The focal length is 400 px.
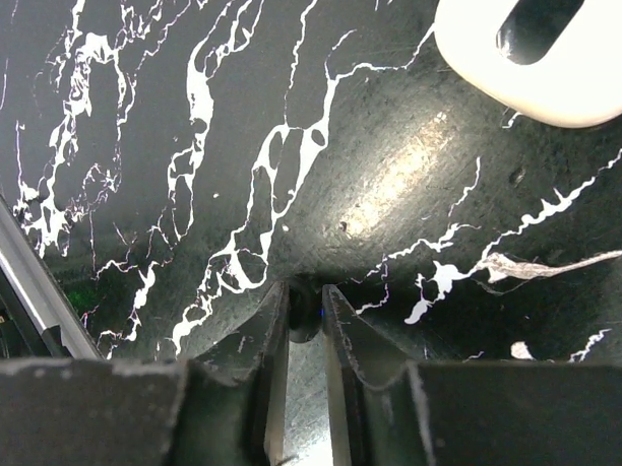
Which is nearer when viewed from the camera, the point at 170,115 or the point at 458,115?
the point at 458,115

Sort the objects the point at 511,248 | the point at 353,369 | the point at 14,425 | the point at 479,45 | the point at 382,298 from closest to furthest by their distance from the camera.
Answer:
the point at 14,425 → the point at 353,369 → the point at 479,45 → the point at 511,248 → the point at 382,298

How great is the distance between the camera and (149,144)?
0.20m

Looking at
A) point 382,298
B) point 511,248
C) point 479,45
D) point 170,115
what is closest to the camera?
point 479,45

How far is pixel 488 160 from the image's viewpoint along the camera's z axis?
0.386 ft

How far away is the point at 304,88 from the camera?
147 millimetres

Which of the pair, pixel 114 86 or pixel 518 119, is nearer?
pixel 518 119

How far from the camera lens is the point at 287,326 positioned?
0.431 feet

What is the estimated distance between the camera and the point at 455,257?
0.13m

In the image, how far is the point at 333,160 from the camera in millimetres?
144

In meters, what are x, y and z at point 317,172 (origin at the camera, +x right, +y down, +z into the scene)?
(0.002, -0.023, 0.149)

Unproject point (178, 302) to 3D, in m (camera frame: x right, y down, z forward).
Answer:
(-0.067, 0.035, 0.201)

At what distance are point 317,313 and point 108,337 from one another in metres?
0.16

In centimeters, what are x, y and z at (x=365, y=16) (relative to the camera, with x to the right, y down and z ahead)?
(1.8, -7.1, 13.1)

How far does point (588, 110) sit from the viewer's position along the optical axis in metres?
0.09

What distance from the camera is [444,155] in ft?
0.41

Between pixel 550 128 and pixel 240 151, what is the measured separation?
0.11 meters

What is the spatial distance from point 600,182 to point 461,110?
4.2 cm

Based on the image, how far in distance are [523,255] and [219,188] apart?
12.2 centimetres

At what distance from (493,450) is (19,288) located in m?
0.35

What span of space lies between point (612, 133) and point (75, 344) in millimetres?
318

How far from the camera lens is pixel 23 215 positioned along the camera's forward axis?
278 mm

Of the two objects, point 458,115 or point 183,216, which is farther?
point 183,216
